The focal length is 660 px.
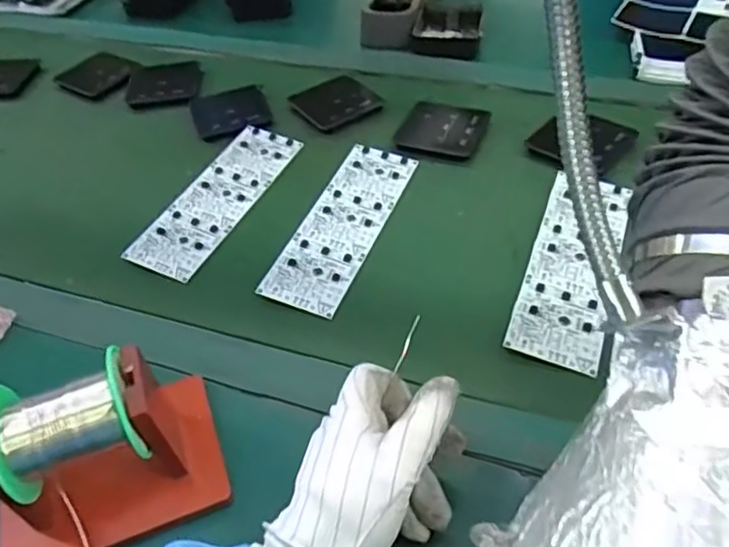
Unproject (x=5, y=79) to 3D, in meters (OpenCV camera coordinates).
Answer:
(-0.449, -0.242, 0.823)

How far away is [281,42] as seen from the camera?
0.876 metres

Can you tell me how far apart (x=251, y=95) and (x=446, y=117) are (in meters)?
0.224

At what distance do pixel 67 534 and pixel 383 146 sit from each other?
17.18 inches

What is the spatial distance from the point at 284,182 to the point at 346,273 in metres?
0.143

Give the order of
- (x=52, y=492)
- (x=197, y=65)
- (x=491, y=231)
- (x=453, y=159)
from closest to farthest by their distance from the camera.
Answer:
1. (x=52, y=492)
2. (x=491, y=231)
3. (x=453, y=159)
4. (x=197, y=65)

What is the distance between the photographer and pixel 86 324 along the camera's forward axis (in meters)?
0.525

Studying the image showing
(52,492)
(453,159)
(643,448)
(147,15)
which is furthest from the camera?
(147,15)

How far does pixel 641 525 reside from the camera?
22.0cm

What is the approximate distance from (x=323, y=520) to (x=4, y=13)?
3.158ft

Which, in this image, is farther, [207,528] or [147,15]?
[147,15]

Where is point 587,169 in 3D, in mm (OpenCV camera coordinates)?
(85, -39, 249)

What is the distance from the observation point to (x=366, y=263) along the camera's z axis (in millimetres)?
559

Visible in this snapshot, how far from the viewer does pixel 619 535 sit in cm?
22.1

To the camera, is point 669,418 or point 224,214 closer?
point 669,418

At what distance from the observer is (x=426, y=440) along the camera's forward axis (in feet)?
1.138

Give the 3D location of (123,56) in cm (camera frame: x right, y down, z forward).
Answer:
(-30.5, -27.4, 83.3)

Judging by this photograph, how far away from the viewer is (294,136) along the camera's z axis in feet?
2.268

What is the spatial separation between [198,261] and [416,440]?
11.91 inches

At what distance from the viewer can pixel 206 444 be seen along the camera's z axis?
442mm

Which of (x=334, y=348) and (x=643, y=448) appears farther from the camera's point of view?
(x=334, y=348)

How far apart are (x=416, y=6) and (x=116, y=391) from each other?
2.083 ft

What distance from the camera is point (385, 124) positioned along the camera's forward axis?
27.06 inches
